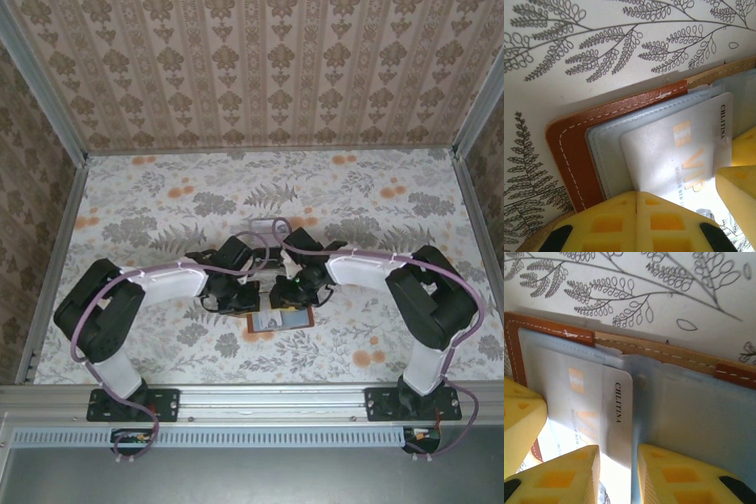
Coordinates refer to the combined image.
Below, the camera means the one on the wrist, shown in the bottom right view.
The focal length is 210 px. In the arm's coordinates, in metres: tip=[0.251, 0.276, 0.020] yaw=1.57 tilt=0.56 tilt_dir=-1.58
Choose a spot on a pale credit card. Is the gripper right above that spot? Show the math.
Pale credit card: at (598, 400)
Going straight down, the gripper lands at: (620, 451)
Gap right in the picture ≈ -0.010 m
Gap up in the picture ≈ 0.024 m
Picture right, in the arm's axes = (cos(yaw), sin(yaw)) = (cos(1.57), sin(1.57)) = (0.001, 1.000)
Picture up, in the arm's axes = (-sin(yaw), cos(yaw)) = (-1.000, 0.001)
Move = gap right × picture right + gap up × picture up = -0.010 × (0.001, 1.000) + 0.024 × (-1.000, 0.001) = (-0.024, -0.010) m
Goal = tip + move = (0.251, 0.276) + (-0.024, -0.010) = (0.227, 0.266) m
Length of the move = √((-0.024)² + (-0.010)²) = 0.026 m
Lined up (within 0.02 m)? 0.026 ≥ 0.02, so no
